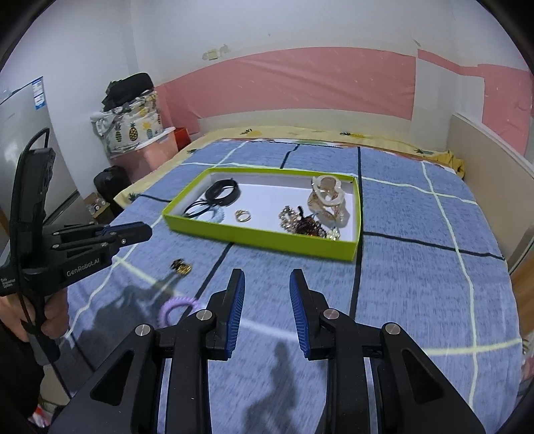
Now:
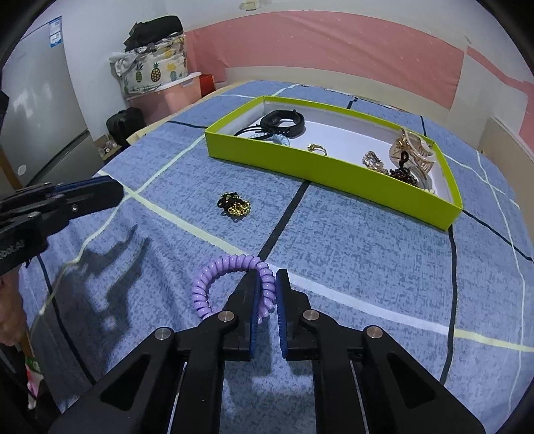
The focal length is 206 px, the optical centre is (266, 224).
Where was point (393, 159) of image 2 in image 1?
[309, 206]
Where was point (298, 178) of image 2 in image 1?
[225, 241]
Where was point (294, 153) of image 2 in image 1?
[220, 227]
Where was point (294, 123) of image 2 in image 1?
[230, 190]
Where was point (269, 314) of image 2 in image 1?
hidden
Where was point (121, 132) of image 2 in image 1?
[108, 191]
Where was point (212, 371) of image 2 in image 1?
on the gripper
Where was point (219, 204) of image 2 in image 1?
[172, 267]
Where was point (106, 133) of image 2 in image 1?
[95, 190]
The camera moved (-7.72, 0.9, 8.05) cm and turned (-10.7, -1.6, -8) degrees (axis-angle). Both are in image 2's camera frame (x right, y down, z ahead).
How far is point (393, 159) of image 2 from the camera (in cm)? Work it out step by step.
Match in image 1: (309, 206)
Lens distortion: too large to triangulate
Estimated depth ≈ 20.9 cm
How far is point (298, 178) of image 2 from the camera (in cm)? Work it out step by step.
Match in image 1: (225, 241)
Lens distortion: small
Without the rotation = (225, 241) rotated by (10.7, 1.6, 8) degrees = (232, 197)
Shift in x = 232 - 298 = -66 px
Pixels from centre = 232 - 266 = -34 px
Depth = (focal length * move right - pixels from centre * move ahead) / shift = (206 * (-7.72) - (-34) * 8.05) / (-66) = (-1590.32 - (-273.7)) / (-66) = -1316.62 / (-66) = 19.9 cm
